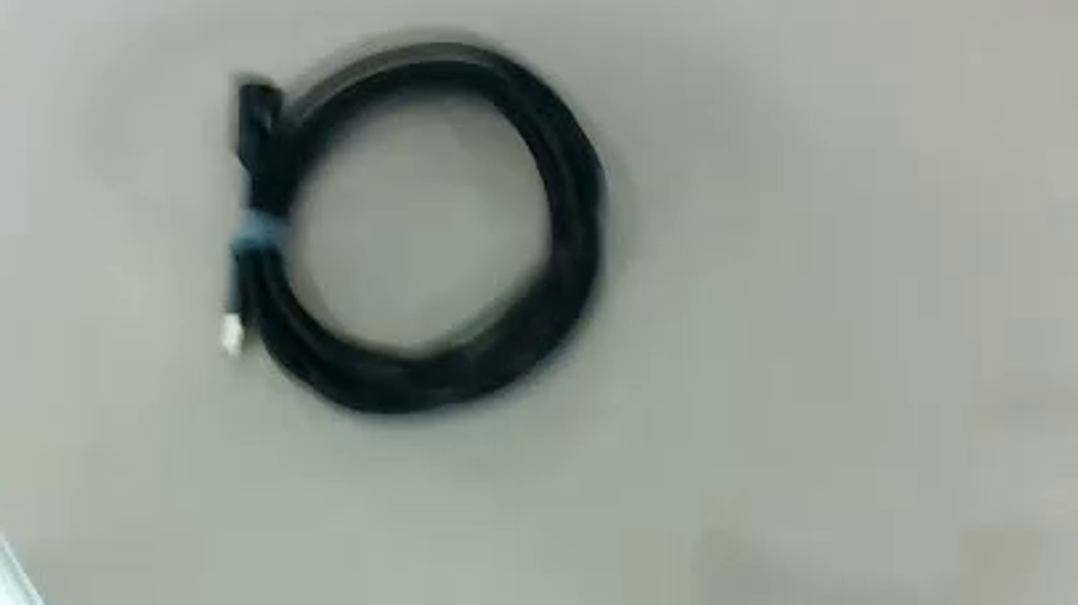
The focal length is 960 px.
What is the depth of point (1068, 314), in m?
0.308
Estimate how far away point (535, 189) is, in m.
0.334
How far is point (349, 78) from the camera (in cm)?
33.5
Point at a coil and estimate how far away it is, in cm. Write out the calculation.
Position in the image: (418, 218)
Edge pixels: (242, 220), (597, 236)
Apparent span = sqrt((597 - 242)^2 + (236 - 220)^2) = 355 px
Actual span ≈ 12.6 cm
Distance = focal length * actual span / apparent span = 960 * 12.6 / 355 = 34.1 cm
